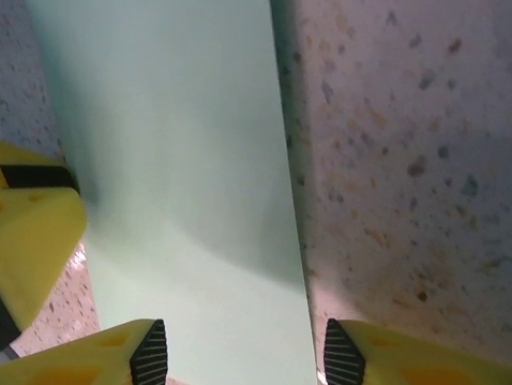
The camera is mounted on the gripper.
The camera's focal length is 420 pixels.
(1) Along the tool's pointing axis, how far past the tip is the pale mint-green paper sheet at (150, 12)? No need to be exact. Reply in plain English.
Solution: About 5 centimeters, forward only.
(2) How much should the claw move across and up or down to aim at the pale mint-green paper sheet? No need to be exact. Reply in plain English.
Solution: 2 centimeters left and 6 centimeters up, roughly.
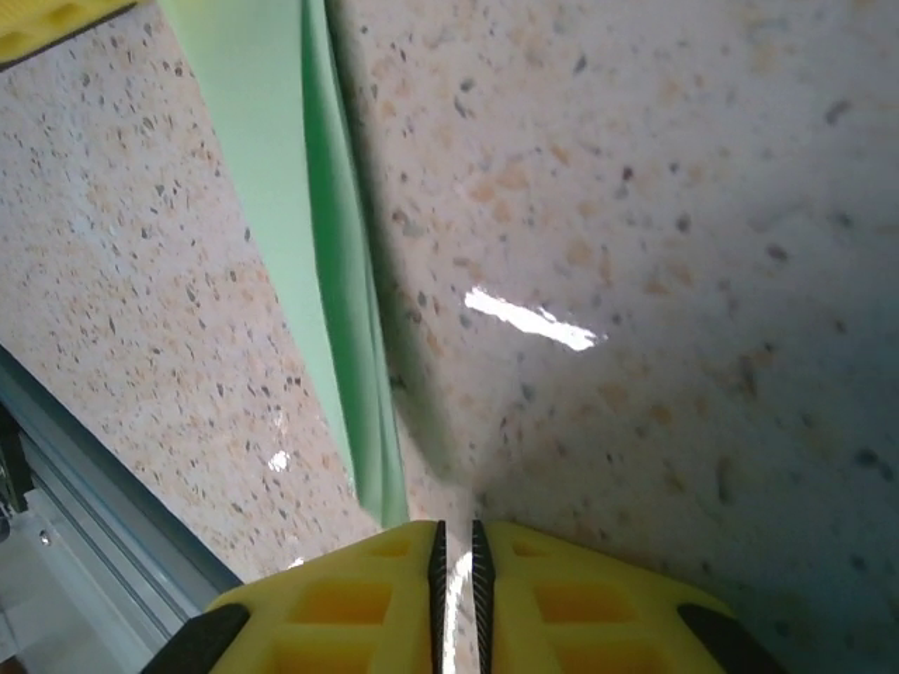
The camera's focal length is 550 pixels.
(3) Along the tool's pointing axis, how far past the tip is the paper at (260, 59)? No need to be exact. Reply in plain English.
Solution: About 4 centimeters, forward only.
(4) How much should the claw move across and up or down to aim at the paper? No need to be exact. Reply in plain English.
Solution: 3 centimeters left and 7 centimeters up, roughly.
